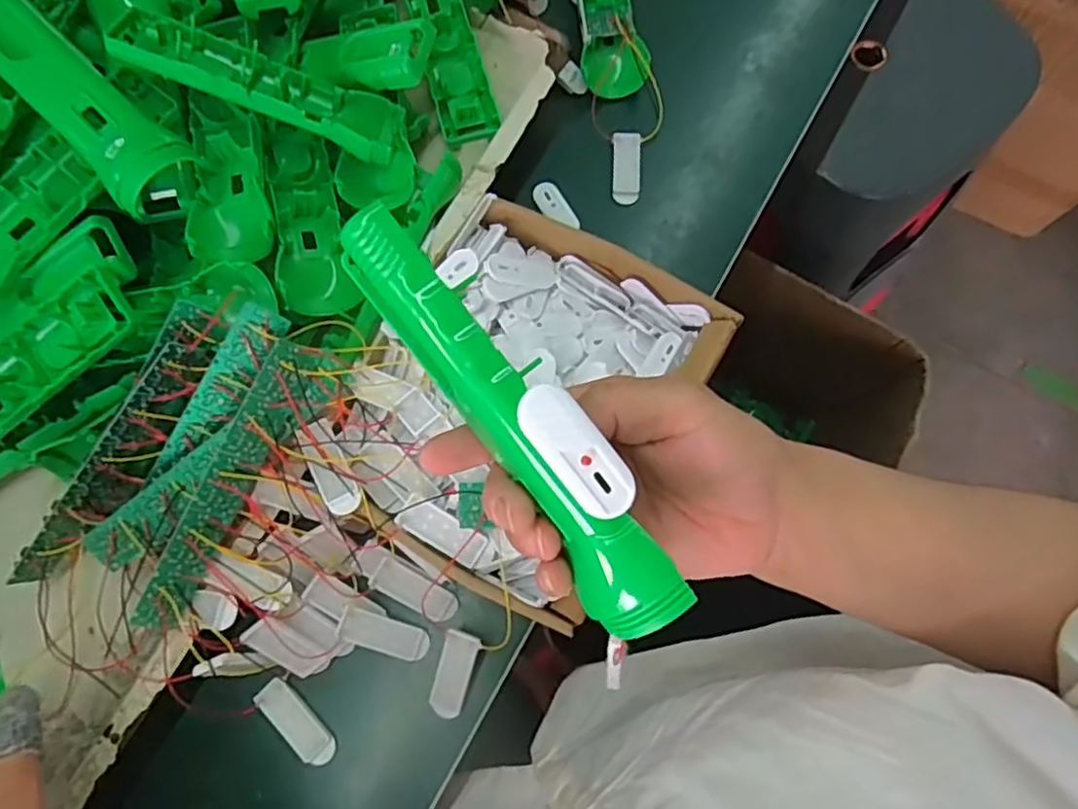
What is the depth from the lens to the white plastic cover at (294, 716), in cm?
43.2
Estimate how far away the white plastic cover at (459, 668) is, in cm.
42.4
